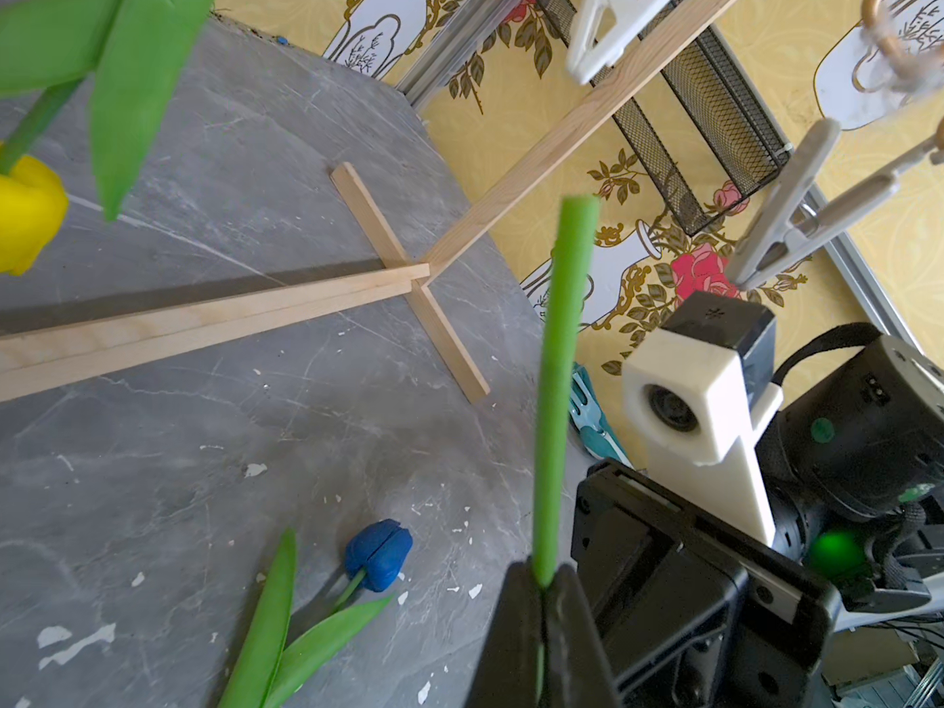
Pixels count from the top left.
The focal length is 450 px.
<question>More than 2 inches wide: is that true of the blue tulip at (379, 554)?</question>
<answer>no</answer>
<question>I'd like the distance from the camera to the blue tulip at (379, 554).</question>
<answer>28.4 centimeters, roughly.</answer>
